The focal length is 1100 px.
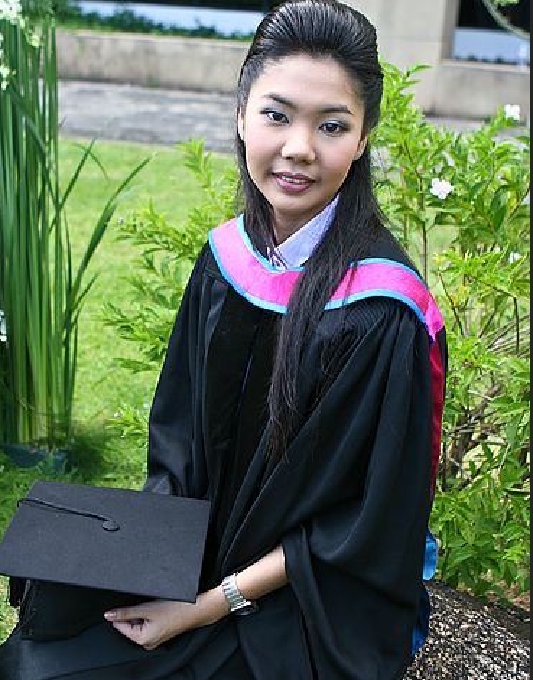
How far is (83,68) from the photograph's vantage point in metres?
12.4

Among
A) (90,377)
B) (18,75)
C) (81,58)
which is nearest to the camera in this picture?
(18,75)

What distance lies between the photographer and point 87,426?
4.26m

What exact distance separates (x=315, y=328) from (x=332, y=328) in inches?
1.3

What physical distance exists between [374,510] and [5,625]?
164cm

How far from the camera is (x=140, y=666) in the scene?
1.92 m

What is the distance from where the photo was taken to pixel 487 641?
2360 mm

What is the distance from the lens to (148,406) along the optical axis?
3.74 m

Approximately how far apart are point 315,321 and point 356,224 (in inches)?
8.0

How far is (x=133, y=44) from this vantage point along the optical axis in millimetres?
12290

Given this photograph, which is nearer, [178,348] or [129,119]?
[178,348]

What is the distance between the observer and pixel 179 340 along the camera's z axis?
7.24ft

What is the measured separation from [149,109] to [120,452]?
24.1 ft

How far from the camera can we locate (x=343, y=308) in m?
1.90

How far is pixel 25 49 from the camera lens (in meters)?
3.39

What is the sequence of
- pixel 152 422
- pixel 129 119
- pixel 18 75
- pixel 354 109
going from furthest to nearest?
pixel 129 119, pixel 18 75, pixel 152 422, pixel 354 109

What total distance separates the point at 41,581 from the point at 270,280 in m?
0.66

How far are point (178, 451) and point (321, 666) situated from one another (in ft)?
1.77

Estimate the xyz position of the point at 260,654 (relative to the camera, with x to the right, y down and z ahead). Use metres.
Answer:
(-0.01, 0.55, 1.93)

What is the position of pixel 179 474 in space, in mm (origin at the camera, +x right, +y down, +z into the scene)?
(-172, 267, 2188)

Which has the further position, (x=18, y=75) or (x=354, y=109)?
(x=18, y=75)

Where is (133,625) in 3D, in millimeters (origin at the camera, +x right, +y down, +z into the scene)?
(-234, 505, 1945)

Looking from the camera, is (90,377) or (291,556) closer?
(291,556)
